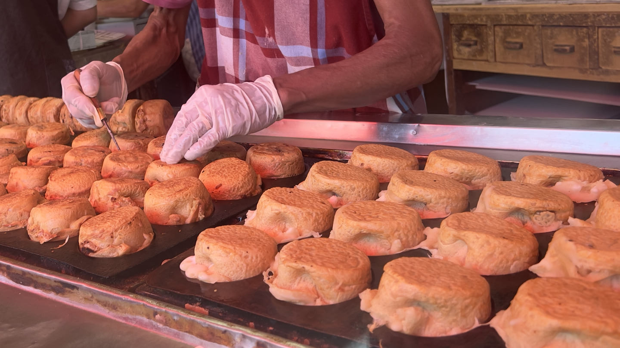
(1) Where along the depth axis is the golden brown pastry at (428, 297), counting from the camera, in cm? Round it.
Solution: Looks like 56 cm.
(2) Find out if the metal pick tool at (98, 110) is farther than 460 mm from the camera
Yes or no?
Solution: Yes.
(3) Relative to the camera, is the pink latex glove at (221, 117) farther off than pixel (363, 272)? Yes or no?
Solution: Yes.
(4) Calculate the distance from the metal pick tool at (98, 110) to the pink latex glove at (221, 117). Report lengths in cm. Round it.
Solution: ~19 cm
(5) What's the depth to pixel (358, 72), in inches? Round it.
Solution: The camera is 34 in from pixel (358, 72).
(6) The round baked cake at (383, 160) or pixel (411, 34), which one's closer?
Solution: The round baked cake at (383, 160) is closer.
